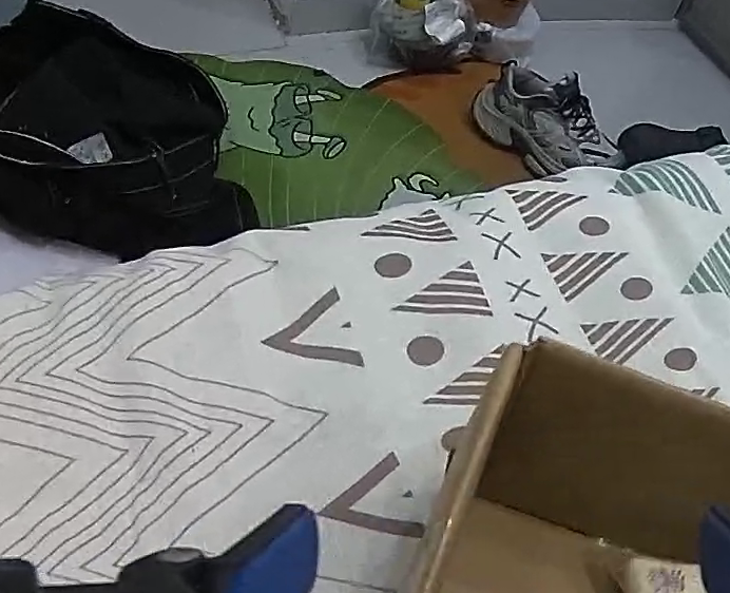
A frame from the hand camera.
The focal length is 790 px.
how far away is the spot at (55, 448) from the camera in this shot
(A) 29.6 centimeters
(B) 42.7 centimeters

A

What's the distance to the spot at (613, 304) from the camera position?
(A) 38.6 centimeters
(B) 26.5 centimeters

A

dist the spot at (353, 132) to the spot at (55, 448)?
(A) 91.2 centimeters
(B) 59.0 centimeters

A

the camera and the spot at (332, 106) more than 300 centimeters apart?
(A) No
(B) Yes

A

